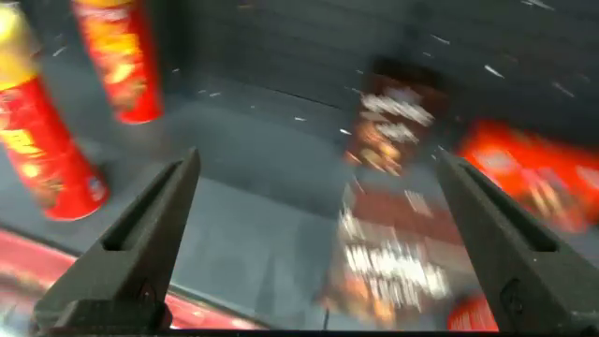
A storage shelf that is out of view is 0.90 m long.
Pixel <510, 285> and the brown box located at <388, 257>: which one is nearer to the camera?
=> pixel <510, 285>
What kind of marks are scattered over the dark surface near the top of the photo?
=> Small pale flecks
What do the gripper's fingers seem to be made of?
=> They look like they are made of black plastic or rubber.
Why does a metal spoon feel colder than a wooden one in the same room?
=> Metal conducts heat away from your hand faster than wood does.
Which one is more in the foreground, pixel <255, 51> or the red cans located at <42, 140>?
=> red cans located at <42, 140>
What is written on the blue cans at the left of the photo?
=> The cans at the left are red, not blue, and any writing on them is too blurry to read.
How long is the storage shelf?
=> 0.90 m
